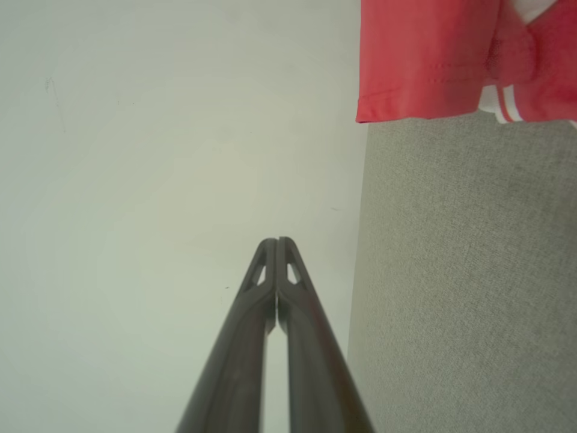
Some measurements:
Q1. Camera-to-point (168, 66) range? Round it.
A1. 53 centimetres

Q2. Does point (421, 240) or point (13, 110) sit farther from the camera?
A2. point (13, 110)

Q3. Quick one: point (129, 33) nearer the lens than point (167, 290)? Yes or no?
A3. yes

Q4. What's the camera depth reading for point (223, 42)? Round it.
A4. 52 centimetres

